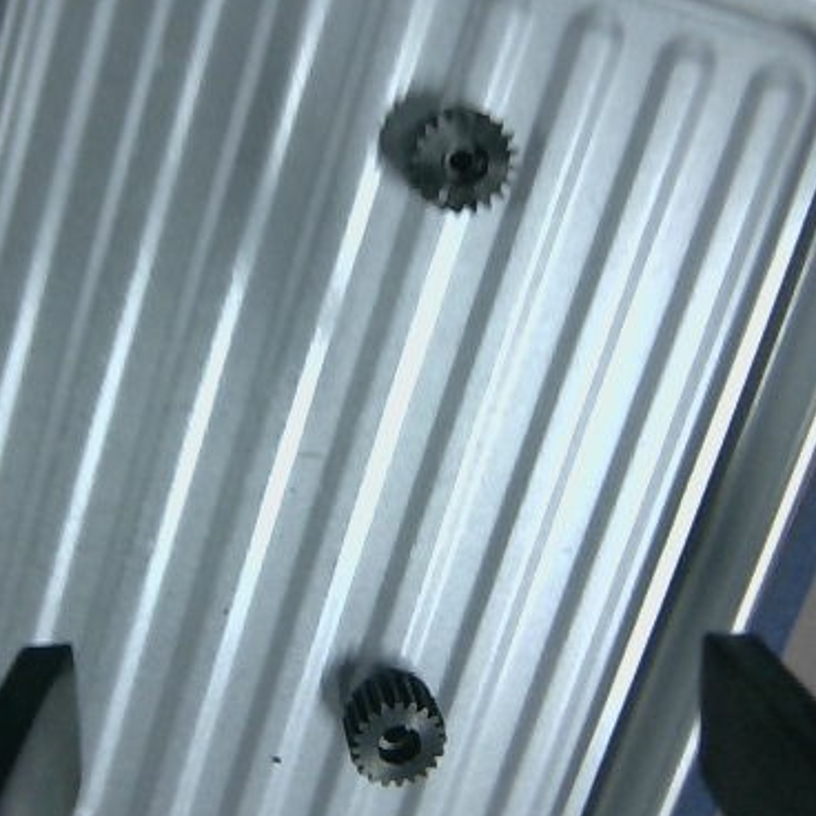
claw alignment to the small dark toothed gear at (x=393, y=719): Right by 0.7 centimeters, down by 4.2 centimeters
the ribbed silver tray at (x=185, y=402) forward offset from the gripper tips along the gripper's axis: 6.2 centimeters
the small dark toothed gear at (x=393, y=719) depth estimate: 22.5 centimeters
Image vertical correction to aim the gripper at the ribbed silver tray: Up
